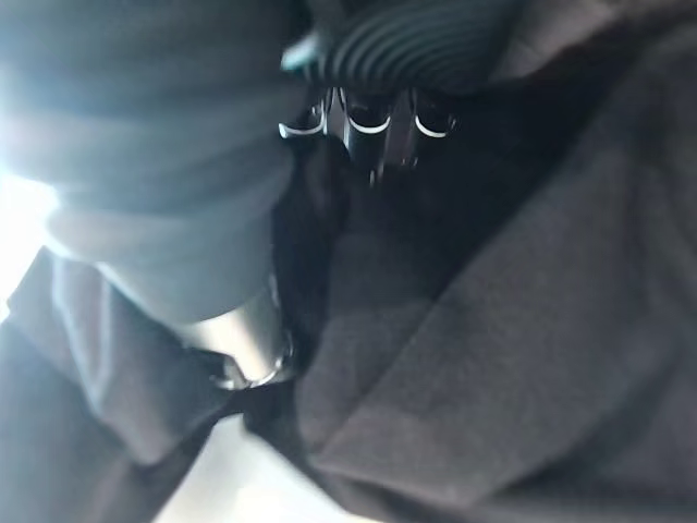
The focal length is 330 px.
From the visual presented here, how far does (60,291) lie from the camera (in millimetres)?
68

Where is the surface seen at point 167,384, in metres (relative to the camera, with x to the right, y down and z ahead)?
(-0.036, 0.023, 0.068)

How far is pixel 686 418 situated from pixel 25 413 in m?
0.186

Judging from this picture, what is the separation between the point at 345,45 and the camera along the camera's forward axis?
3.53 inches

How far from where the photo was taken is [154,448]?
0.226 feet

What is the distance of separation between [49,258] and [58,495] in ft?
0.235

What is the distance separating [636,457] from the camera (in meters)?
0.081

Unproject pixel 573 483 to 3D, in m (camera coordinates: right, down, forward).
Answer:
(0.058, 0.051, 0.080)

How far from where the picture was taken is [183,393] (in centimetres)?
7.0

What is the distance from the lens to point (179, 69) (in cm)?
3.7

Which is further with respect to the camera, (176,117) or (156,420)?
(156,420)

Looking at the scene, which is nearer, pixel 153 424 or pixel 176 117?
pixel 176 117

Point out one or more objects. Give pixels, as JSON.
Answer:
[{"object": "black cloth", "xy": [523, 328]}]

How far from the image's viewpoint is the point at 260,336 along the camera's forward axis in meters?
0.072

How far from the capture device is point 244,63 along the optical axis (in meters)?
0.041

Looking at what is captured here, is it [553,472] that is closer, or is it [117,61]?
[117,61]

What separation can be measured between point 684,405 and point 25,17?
143 millimetres
